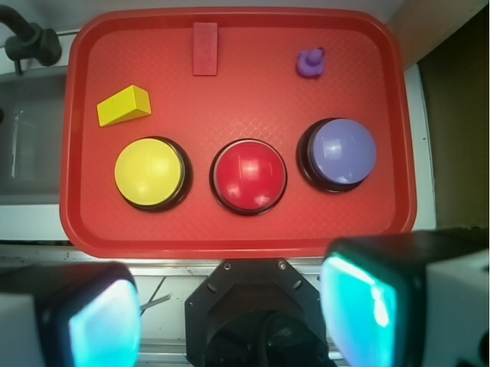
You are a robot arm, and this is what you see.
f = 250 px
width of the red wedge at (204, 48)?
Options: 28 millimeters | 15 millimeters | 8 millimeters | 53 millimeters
28 millimeters
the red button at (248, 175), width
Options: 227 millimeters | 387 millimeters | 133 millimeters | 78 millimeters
78 millimeters
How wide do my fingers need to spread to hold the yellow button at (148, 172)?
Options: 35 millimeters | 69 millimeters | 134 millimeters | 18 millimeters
69 millimeters
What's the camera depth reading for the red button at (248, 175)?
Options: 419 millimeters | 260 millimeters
260 millimeters
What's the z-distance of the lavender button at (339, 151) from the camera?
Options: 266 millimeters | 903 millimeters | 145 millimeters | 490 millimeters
266 millimeters
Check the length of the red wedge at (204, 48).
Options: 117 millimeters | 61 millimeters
61 millimeters
